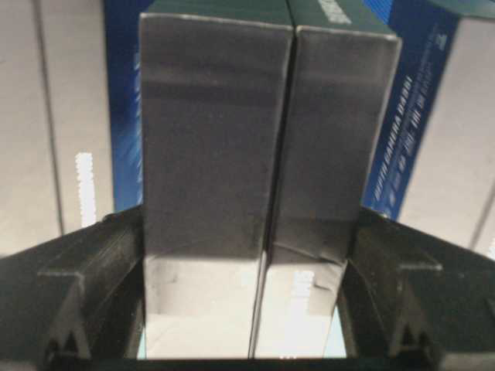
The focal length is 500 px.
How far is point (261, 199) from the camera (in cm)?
11.5
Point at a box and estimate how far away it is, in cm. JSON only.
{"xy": [215, 54], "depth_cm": 9.7}
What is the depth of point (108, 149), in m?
0.182
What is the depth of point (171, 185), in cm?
11.2
